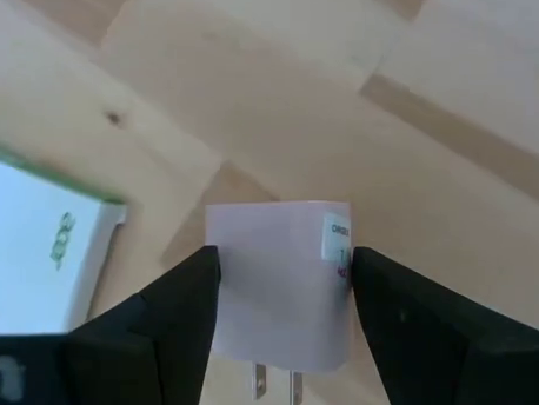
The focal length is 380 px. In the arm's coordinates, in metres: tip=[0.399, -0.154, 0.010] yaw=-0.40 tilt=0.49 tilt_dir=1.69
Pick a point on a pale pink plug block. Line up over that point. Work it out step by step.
Pale pink plug block: at (275, 277)
Spot straight below the gripper: (290, 265)
Offset right in the image ≈ -0.002 m
Offset up in the image ≈ -0.002 m
Image right, in the arm's axes = (cos(yaw), sin(yaw)) = (cos(-0.40), sin(-0.40)) = (0.921, -0.389)
Image up, in the arm's axes = (-sin(yaw), cos(yaw)) = (0.389, 0.921)
Move = offset right * image right + offset up * image up = -0.002 * (0.921, -0.389) + (-0.002) * (0.389, 0.921) = (-0.003, -0.001) m
Target = tip + move = (0.399, -0.154) + (-0.003, -0.001) = (0.396, -0.155) m
Distance to move = sqrt((-0.003)^2 + (-0.001)^2) = 0.003 m
Lined up before moving (within 0.02 m)? 0.003 < 0.02, so yes
